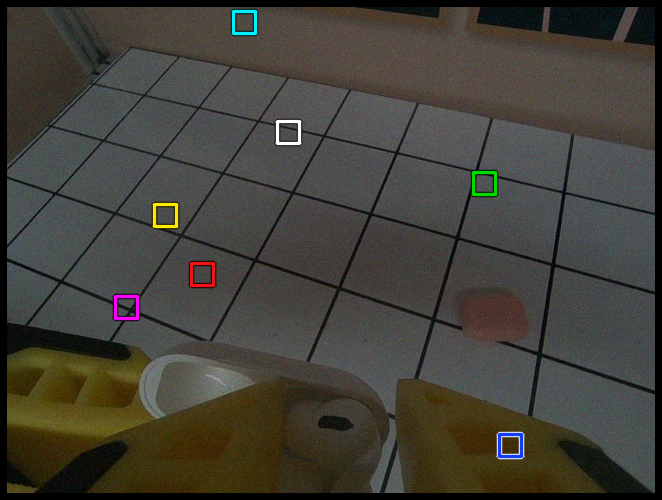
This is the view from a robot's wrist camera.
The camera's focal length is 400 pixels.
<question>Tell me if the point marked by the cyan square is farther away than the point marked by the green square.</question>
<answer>yes</answer>
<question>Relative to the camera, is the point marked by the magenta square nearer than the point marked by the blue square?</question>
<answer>no</answer>
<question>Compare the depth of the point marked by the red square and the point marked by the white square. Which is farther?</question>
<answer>the point marked by the white square</answer>
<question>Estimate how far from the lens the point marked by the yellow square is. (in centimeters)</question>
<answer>48.6 cm</answer>
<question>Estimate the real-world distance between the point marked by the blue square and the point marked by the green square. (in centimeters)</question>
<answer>44.8 cm</answer>
